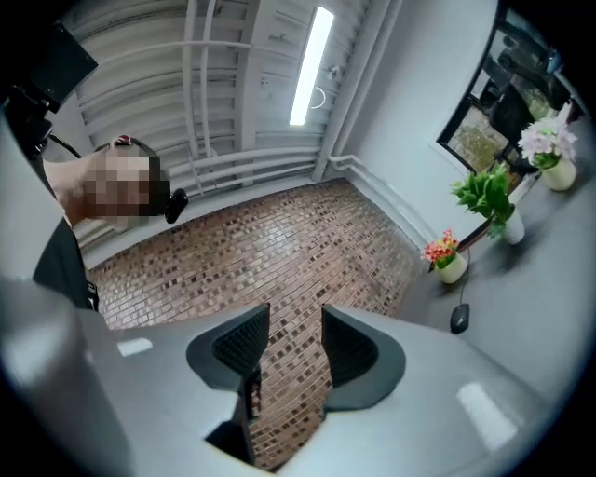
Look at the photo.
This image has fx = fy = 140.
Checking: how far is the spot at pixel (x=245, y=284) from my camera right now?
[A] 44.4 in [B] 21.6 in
A
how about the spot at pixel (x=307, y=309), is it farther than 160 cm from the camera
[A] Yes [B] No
B
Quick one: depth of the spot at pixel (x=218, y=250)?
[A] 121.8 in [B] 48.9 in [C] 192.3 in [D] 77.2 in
B
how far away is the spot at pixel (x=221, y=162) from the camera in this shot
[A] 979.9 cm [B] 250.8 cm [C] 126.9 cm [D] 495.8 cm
C
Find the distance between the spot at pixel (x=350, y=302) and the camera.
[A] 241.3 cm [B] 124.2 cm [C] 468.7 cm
B
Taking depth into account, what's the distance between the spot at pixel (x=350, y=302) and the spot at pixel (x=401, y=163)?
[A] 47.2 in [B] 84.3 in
B
